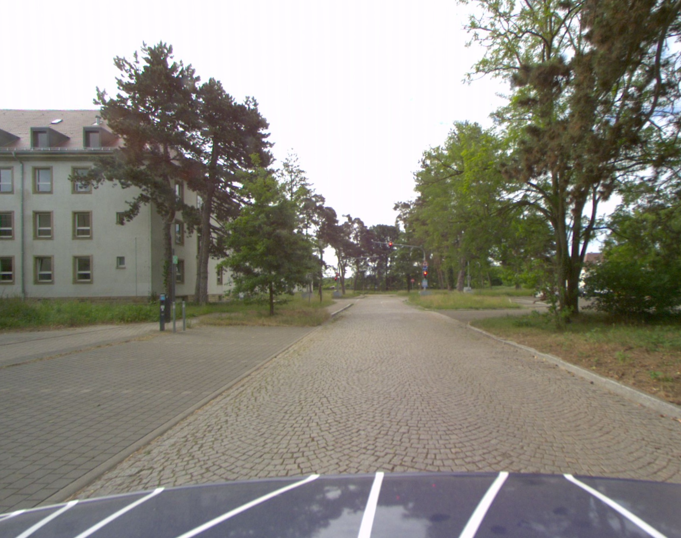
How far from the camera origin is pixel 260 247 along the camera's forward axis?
701 inches

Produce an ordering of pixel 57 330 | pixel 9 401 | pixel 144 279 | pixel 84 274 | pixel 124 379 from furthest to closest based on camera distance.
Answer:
pixel 84 274 → pixel 144 279 → pixel 57 330 → pixel 124 379 → pixel 9 401

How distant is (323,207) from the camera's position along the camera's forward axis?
65081 millimetres

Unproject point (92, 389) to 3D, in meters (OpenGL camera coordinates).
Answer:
(-4.27, -2.14, -6.87)

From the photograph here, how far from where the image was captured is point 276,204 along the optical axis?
2093cm

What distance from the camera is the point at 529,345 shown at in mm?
9084

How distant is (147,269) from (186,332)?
1791 centimetres

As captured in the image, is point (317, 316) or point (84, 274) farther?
point (84, 274)

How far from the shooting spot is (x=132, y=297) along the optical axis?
30.3m

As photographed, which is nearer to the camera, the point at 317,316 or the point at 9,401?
the point at 9,401

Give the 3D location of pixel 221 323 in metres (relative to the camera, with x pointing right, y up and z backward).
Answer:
(-4.97, -2.42, -16.52)

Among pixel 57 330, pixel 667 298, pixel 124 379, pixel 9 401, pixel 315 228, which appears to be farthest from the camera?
pixel 315 228

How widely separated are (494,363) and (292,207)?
13.8 m

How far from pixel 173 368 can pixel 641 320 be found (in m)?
14.1

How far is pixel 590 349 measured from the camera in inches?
277

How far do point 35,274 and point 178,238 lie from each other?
33.4 feet

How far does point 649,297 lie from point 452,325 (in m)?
7.39

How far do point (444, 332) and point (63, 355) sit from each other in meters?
11.3

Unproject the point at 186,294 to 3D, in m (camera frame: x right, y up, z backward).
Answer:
(-13.63, -2.39, -35.13)

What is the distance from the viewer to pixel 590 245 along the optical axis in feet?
42.3

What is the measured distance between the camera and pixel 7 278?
35.3m

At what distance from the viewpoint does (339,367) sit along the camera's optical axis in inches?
307
